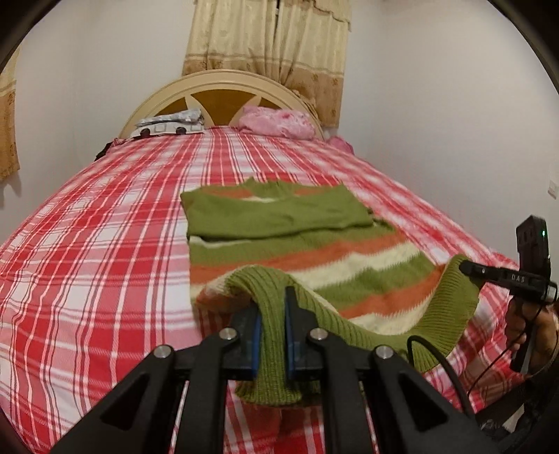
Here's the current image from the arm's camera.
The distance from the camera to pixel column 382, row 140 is 176.6 centimetres.
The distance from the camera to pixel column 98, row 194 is 44.9 centimetres.
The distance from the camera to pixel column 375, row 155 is 192.5 centimetres.
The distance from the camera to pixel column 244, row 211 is 39.1 centimetres.
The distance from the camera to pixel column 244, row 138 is 121.1 centimetres.
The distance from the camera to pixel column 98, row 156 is 121.7 centimetres.
